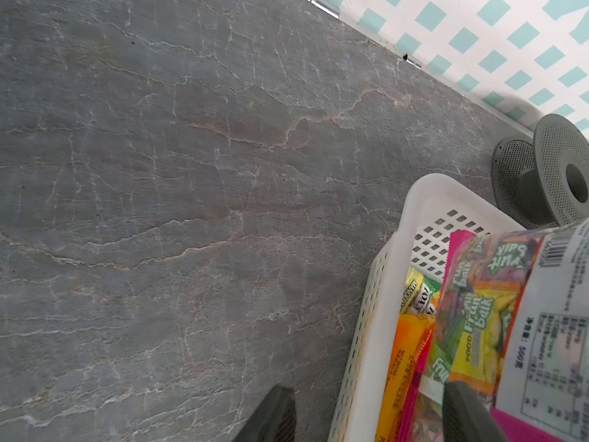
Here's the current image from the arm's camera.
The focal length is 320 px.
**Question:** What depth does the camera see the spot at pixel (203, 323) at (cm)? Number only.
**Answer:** 25.0

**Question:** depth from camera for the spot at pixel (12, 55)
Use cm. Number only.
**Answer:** 26.1

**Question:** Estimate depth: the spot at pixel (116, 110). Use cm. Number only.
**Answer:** 27.1

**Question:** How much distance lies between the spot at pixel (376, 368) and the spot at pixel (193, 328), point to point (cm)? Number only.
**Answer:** 13.6

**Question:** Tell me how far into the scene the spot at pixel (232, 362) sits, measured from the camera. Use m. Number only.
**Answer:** 0.249

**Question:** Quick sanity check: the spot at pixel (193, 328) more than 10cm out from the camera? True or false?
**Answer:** true

